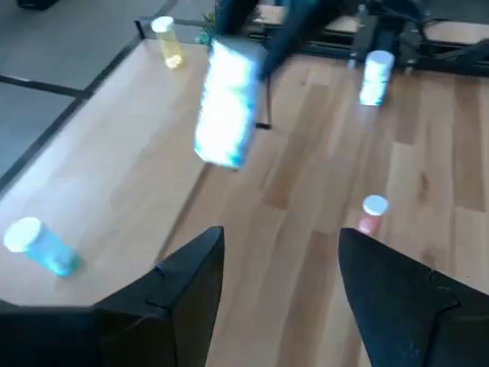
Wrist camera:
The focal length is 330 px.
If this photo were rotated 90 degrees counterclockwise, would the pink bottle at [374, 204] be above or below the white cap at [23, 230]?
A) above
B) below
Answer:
A
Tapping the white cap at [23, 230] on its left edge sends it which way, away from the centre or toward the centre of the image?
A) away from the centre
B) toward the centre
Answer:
B
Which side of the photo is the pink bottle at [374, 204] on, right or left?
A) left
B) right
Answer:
B
